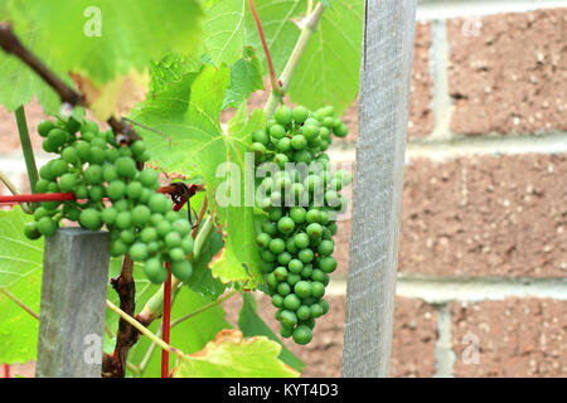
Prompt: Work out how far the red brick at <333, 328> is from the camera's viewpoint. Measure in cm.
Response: 74.8cm from the camera.

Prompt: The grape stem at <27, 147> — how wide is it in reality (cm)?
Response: Close to 0.5cm.

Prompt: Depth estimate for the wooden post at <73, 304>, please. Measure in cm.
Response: Approximately 39.0cm.

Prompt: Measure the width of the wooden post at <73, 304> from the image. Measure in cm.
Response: Best guess: 2.4cm.

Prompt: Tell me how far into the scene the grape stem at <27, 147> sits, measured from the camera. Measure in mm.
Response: About 450mm from the camera.

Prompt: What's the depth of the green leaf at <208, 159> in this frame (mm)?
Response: 471mm or so.

